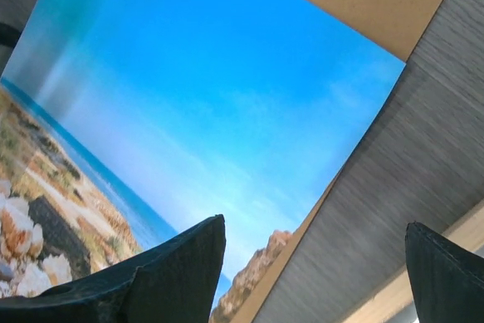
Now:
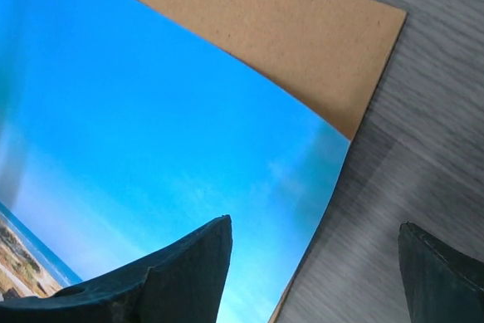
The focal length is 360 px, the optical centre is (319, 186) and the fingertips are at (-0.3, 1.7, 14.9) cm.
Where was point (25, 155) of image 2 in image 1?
[87, 72]
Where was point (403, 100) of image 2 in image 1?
[438, 48]
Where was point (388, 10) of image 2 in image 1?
out of view
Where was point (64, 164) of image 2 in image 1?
[129, 80]
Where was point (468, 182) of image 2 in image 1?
[478, 107]
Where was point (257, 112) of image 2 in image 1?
[327, 45]
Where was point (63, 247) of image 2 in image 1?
[111, 154]
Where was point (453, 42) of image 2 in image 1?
[477, 12]
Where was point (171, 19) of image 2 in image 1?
out of view
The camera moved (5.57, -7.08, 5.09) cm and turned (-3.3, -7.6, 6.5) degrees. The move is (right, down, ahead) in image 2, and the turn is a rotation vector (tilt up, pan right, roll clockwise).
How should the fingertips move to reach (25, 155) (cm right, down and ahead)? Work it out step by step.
Match in image 1: (87, 72)
Lens distortion: small
Corrected for the turn = (87, 72) rotated by (3.3, 7.6, -6.5) degrees = (135, 81)
Disparity in x = 135 - 25 = 110 px
Pixels from centre = 135 - 319 = -184 px
Depth = (focal length * move right - pixels from centre * move ahead) / disparity = (360 * 5.57 - (-184) * 5.09) / 110 = (2005.2 - (-936.56)) / 110 = 2941.76 / 110 = 26.7 cm
Right of the camera ~ -22.1 cm
Down from the camera ~ -2.3 cm
From the fingertips = (right, down, depth) - fingertips = (-22.1, -2.3, 26.7) - (-0.3, 1.7, 14.9) = (-21.8, -4.0, 11.8) cm
Between the fingers? no
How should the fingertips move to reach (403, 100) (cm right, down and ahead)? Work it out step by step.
Match in image 1: (438, 48)
Lens distortion: small
Corrected for the turn = (438, 48) rotated by (3.3, 7.6, -6.5) degrees = (478, -1)
Disparity in y = -1 - 100 = -101 px
Pixels from centre = -1 - 186 = -187 px
Depth = (focal length * move down - pixels from centre * move ahead) / disparity = (360 * (-7.08) - (-187) * 5.09) / (-101) = (-2548.8 - (-951.83)) / (-101) = -1596.97 / (-101) = 15.8 cm
Right of the camera = (x - centre x) * depth / focal length = (403 - 319) * 15.8 / 360 = 3.7 cm
Down from the camera = (y - centre y) * depth / focal length = (100 - 186) * 15.8 / 360 = -3.8 cm
From the fingertips = (right, down, depth) - fingertips = (3.7, -3.8, 15.8) - (-0.3, 1.7, 14.9) = (4.0, -5.5, 0.9) cm
Between the fingers? no
